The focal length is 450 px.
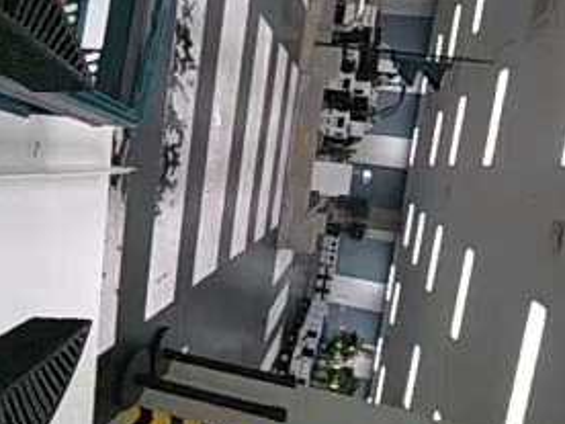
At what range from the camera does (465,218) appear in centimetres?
683.1

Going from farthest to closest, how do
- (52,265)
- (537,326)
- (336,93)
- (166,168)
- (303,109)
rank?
(336,93), (303,109), (537,326), (166,168), (52,265)

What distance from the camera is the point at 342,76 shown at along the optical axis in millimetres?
8809

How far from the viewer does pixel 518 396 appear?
3883mm

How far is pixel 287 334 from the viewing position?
10.243 metres

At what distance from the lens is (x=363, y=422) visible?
272.6 centimetres

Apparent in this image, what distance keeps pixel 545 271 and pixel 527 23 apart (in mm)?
3171

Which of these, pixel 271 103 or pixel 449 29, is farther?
pixel 449 29

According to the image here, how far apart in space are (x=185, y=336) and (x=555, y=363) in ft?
9.003

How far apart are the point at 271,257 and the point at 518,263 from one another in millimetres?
3133

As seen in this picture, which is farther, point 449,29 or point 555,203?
point 449,29

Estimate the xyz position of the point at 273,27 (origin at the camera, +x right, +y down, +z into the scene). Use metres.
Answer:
(-0.097, -1.827, 4.361)

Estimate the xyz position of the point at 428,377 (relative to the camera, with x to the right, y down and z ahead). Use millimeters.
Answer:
(2337, 2672, 7346)

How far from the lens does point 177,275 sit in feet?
9.530

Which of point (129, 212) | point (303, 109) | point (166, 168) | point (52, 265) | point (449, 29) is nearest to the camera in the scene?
point (52, 265)

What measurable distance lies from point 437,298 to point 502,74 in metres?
3.749

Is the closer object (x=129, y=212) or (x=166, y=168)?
(x=129, y=212)

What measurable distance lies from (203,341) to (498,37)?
584.6 centimetres

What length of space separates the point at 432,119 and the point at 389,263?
5.012m

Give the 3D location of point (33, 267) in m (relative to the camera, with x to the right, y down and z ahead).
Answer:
(-0.265, 0.059, 0.453)

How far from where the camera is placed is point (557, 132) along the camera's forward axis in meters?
4.064

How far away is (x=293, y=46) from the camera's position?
5.624 m

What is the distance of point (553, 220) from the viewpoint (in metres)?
3.865
